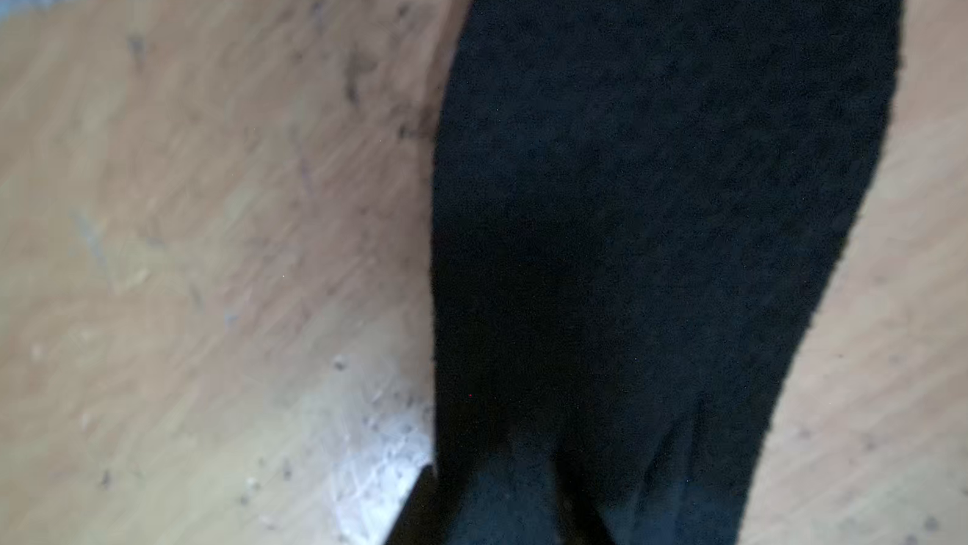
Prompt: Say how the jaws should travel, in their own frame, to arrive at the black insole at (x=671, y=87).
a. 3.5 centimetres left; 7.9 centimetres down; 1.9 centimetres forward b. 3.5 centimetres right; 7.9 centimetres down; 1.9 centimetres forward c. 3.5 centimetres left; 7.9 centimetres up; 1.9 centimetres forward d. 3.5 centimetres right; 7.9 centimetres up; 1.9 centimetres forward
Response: d

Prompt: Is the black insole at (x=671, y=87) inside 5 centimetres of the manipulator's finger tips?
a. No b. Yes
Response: a

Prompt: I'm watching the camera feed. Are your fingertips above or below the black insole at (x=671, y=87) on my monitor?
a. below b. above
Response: a

